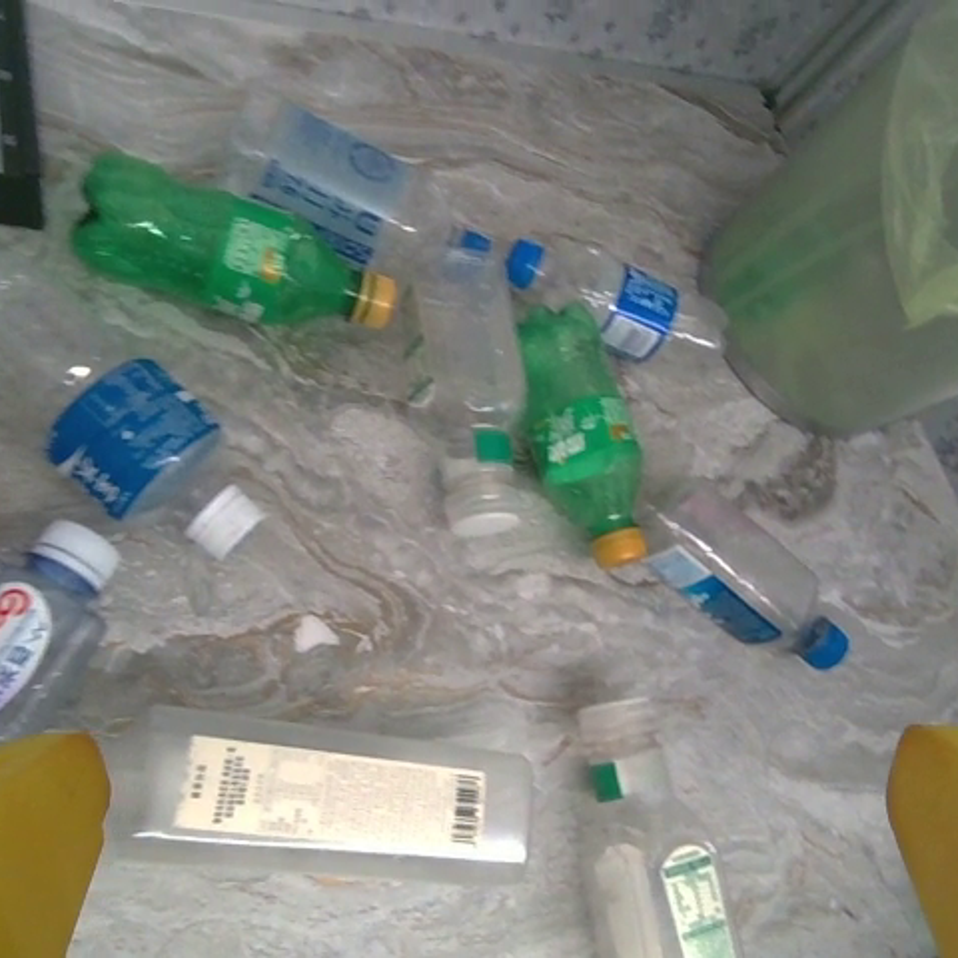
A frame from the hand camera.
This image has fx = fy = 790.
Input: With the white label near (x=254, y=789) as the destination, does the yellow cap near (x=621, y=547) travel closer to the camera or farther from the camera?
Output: closer
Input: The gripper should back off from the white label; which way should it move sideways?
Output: right
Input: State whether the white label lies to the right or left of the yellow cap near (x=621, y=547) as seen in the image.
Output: left
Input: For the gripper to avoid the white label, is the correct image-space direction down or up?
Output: up
